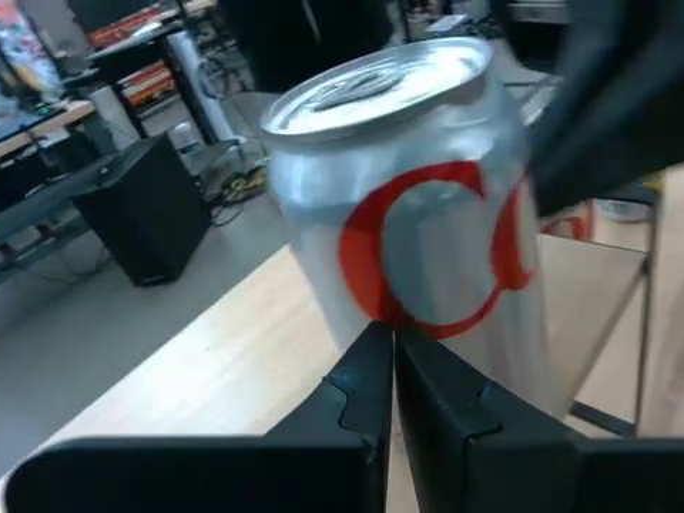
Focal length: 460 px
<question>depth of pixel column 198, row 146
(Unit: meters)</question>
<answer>3.423 meters</answer>
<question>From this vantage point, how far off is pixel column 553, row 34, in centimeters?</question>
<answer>19.6 centimeters</answer>
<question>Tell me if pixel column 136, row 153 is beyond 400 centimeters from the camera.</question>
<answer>no</answer>
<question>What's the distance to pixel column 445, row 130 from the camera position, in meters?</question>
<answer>0.094 meters</answer>
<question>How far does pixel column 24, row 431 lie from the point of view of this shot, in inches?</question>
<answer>70.5 inches</answer>
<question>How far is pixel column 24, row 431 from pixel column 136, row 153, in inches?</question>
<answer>51.5 inches</answer>
